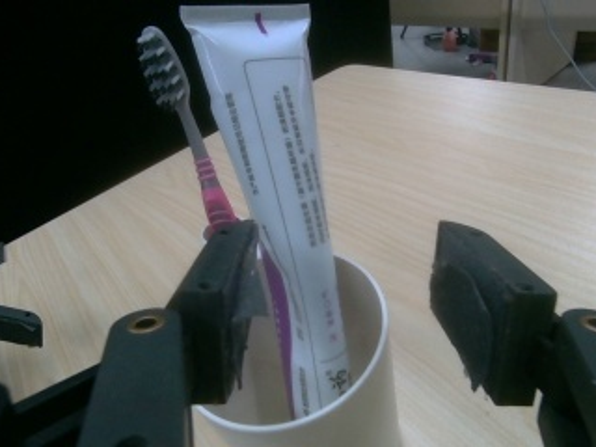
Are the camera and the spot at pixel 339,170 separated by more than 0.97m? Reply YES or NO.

NO

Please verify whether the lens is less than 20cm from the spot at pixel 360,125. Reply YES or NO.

NO

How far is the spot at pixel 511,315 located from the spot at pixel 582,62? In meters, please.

2.368m

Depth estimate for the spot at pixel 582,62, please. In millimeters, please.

1876mm

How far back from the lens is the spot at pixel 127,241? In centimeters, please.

38.2cm

